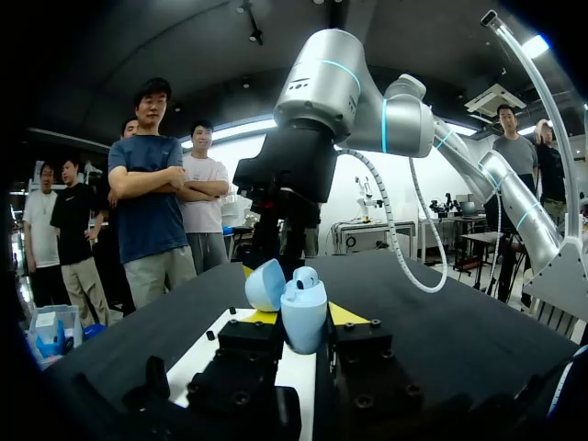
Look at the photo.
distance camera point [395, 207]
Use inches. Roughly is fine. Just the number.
116

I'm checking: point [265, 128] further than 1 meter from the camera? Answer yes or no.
yes

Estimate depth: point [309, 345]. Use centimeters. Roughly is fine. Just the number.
10

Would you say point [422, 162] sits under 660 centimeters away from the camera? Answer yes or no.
yes

